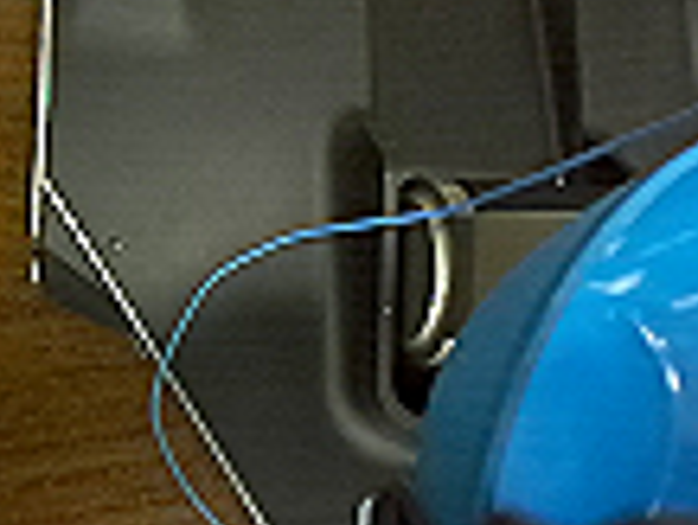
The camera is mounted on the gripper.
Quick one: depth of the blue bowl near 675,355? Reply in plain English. The blue bowl near 675,355 has a depth from the camera of 19.6 centimeters.
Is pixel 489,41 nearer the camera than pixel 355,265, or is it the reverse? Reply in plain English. Between pixel 489,41 and pixel 355,265, the one that comes first in depth is pixel 355,265.
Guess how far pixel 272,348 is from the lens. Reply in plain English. Seen from the camera, pixel 272,348 lies at a depth of 38.2 centimeters.
